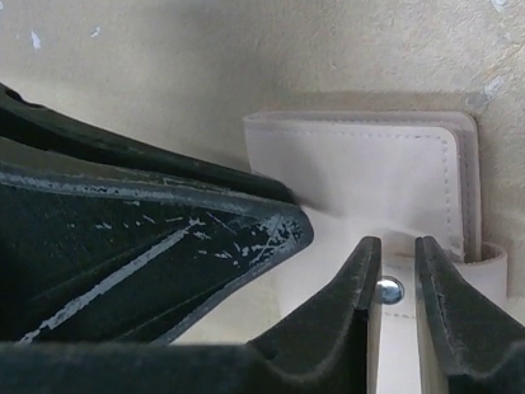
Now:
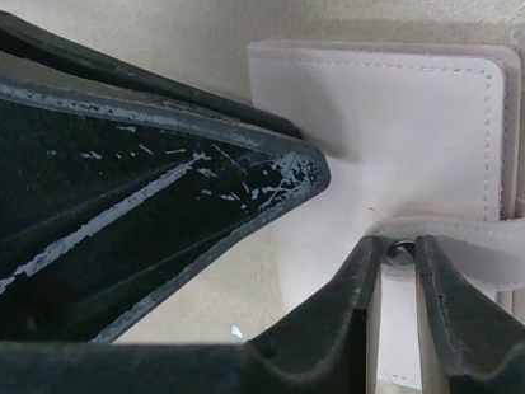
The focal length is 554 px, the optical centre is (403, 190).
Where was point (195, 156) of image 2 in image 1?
[191, 223]
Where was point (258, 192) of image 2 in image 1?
[248, 250]
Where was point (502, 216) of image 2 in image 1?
[469, 260]
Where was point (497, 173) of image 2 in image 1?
[459, 223]
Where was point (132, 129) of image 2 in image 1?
[137, 203]
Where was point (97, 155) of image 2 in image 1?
[108, 226]
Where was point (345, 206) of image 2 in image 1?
[334, 253]
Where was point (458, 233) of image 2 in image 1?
hidden
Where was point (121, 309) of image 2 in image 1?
hidden
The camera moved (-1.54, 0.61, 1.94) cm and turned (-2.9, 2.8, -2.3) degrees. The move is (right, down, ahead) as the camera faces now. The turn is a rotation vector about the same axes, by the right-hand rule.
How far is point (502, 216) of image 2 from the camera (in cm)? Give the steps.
Match in image 1: (469, 260)
Lens distortion: small
With the camera's turn undone = (469, 260) rotated by (2.9, -2.8, 2.3) degrees = (439, 233)
Disparity in x = 439 - 502 = -63 px
Pixels from centre = 439 - 403 = 36 px
Depth = (focal length * move right - pixels from centre * move ahead) / disparity = (554 * (-1.54) - 36 * 1.94) / (-63) = (-853.16 - 69.84) / (-63) = -923 / (-63) = 14.7 cm
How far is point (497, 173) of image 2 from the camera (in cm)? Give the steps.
Match in image 1: (459, 223)
Lens distortion: small
With the camera's turn undone = (459, 223) rotated by (2.9, -2.8, 2.3) degrees = (431, 197)
Disparity in x = 431 - 497 = -66 px
Pixels from centre = 431 - 403 = 28 px
Depth = (focal length * move right - pixels from centre * move ahead) / disparity = (554 * (-1.54) - 28 * 1.94) / (-66) = (-853.16 - 54.32) / (-66) = -907.48 / (-66) = 13.7 cm
